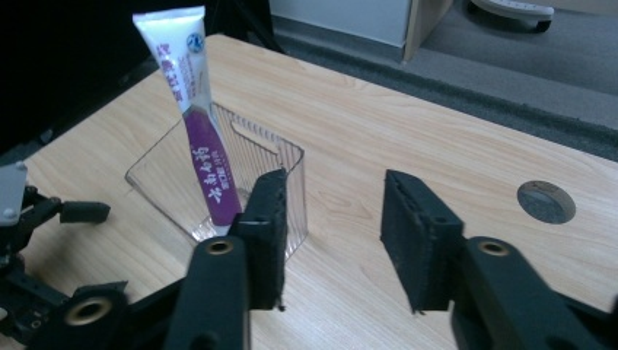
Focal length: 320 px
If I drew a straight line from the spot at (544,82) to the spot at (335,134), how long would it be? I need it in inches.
About 52.0in.

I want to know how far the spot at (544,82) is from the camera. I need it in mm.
I'd estimate 1272mm.

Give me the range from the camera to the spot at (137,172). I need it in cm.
It's 24.1cm away.

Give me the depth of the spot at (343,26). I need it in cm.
I'd say 149.6cm.

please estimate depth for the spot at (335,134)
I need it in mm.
Depth: 386mm.

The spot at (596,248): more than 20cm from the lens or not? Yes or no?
yes

